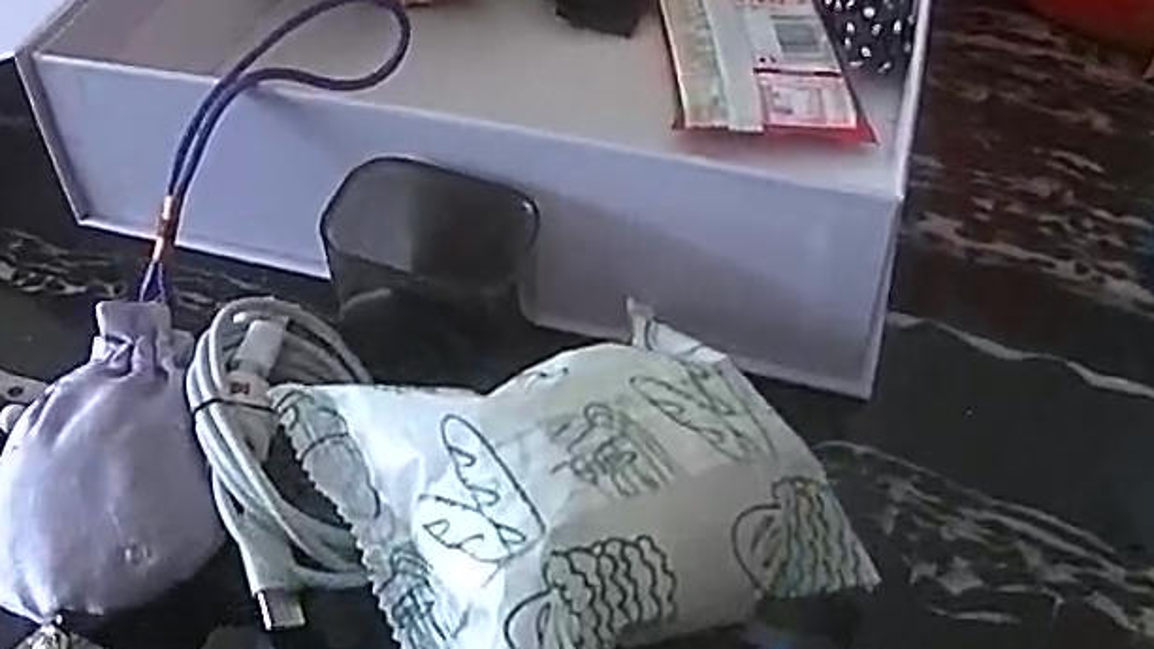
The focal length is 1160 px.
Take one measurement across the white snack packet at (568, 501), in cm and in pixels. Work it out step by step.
Physical size ≈ 8.0 cm
Edges: (375, 593), (770, 407)
Apparent size = √((770 - 375)² + (593 - 407)²) = 437 px
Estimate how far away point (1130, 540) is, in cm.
23.7
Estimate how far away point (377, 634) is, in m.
0.232
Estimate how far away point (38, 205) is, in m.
0.330
